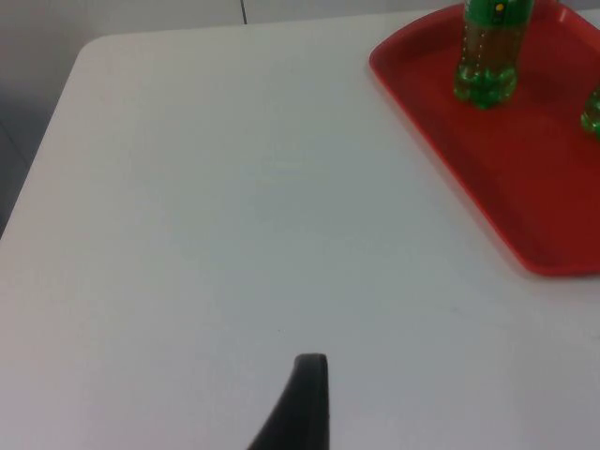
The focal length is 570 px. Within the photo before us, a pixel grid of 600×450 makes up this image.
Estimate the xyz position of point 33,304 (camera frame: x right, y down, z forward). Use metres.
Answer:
(-0.226, 0.057, 0.484)

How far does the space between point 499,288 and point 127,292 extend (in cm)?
30.4

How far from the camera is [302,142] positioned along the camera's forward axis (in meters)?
0.590

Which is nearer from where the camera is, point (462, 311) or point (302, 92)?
point (462, 311)

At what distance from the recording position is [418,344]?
43.2 centimetres

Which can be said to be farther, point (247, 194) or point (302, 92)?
point (302, 92)

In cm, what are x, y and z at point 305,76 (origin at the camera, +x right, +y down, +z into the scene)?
(0.2, -18.3, 66.2)

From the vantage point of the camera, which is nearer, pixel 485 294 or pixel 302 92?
pixel 485 294

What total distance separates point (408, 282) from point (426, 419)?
0.113 metres

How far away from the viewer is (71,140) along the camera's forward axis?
62.1 cm

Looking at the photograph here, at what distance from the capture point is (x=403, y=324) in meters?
0.443

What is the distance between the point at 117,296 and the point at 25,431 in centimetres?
12.1

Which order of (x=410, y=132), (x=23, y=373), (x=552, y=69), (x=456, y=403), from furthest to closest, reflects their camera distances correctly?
(x=552, y=69)
(x=410, y=132)
(x=23, y=373)
(x=456, y=403)

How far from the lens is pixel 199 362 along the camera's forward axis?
1.433 ft

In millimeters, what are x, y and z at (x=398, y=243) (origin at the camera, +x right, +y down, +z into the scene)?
(82, 7, 495)

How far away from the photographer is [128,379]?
0.433 m

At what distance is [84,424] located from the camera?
16.25 inches

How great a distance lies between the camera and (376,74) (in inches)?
24.65

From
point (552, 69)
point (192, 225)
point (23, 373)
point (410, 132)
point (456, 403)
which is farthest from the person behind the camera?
point (552, 69)

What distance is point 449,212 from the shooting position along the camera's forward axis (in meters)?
0.513

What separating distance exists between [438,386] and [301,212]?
0.199 metres

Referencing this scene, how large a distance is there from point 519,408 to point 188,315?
0.255 m

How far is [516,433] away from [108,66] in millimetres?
601
